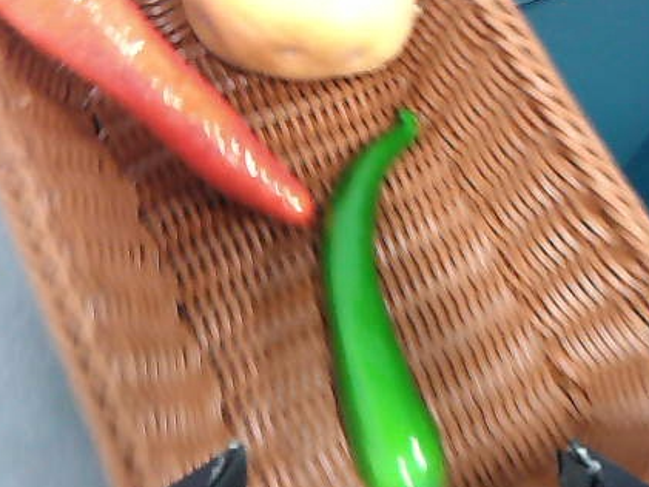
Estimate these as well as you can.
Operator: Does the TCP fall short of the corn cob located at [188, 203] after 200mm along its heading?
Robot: No corn cob in view, so I can't say.
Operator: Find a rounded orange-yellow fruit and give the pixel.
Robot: [298, 11]
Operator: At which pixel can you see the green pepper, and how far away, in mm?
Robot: [372, 342], 246mm
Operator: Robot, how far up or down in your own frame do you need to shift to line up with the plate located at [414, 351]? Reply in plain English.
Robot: I don't see any plate in this image.
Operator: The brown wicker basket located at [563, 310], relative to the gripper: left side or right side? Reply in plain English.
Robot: Going by the photo, right.
